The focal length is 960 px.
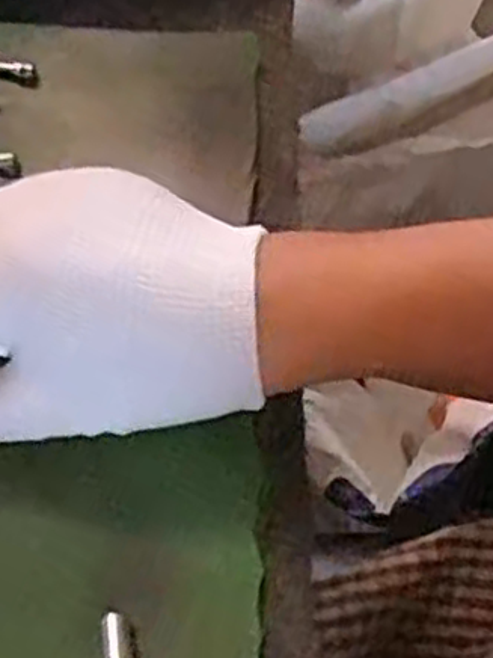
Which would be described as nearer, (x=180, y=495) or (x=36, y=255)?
(x=36, y=255)

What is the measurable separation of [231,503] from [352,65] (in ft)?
1.308

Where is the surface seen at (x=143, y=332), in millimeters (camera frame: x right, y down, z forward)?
(-29, 1, 271)

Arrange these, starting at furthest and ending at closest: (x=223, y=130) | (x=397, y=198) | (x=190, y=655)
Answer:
(x=397, y=198) > (x=223, y=130) > (x=190, y=655)

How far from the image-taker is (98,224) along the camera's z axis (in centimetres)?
28.3

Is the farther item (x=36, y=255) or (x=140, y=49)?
(x=140, y=49)

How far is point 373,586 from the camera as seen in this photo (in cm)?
40.4

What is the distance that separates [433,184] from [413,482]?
206mm

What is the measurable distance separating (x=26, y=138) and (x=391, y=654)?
251 mm

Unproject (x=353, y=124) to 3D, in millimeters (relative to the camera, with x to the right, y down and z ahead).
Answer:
(65, -124, 575)

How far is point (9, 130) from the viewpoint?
37.4cm

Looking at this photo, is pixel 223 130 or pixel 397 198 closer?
pixel 223 130

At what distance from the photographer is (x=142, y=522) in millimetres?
303

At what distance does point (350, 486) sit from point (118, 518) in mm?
184

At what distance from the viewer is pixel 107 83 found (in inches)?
15.07

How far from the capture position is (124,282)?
0.267 m

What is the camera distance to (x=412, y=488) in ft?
1.482

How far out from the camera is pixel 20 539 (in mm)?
305

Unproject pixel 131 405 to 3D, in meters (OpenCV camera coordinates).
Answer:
(-0.033, 0.022, 0.282)

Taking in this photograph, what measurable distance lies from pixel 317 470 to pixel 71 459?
0.621 feet

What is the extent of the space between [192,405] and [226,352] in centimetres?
2.0

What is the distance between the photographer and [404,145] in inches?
21.87

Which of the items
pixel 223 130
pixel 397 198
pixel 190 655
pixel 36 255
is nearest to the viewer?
pixel 36 255
